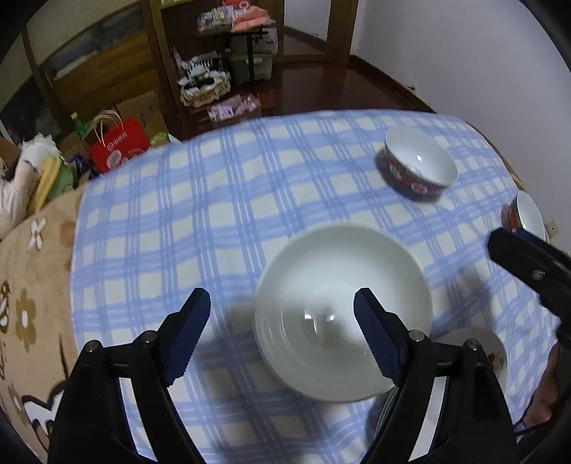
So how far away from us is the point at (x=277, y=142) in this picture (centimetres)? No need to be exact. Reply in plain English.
The distance from the camera to the point at (x=277, y=142) is 29 cm.

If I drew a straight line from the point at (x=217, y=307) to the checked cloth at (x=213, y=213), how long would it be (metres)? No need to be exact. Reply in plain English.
The point at (x=217, y=307) and the checked cloth at (x=213, y=213) sit about 0.11 m from each other.

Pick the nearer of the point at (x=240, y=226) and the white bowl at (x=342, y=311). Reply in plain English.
Of the point at (x=240, y=226) and the white bowl at (x=342, y=311), nearest the camera position is the white bowl at (x=342, y=311).

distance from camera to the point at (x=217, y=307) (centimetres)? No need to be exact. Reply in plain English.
From the viewpoint of this photo, the point at (x=217, y=307) is 19 cm away.

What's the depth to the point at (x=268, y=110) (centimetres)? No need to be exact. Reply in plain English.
Along the camera's viewing axis, the point at (x=268, y=110) is 107 cm out.

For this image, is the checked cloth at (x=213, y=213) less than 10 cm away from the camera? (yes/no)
No.

